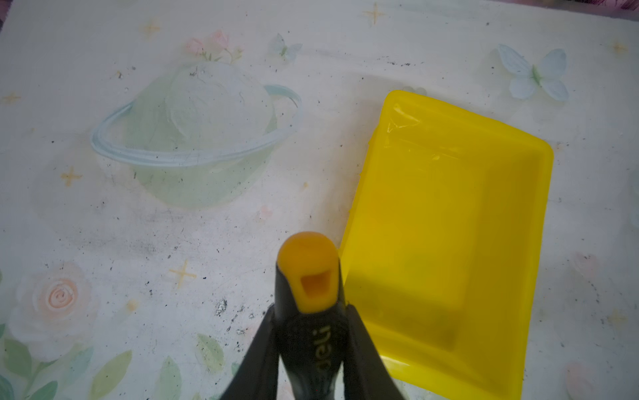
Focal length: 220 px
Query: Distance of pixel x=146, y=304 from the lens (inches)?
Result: 10.2 in or so.
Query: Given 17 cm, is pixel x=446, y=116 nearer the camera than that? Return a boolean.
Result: false
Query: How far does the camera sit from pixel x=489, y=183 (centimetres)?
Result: Roughly 28.6 cm.
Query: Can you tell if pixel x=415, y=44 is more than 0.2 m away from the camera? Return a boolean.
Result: true
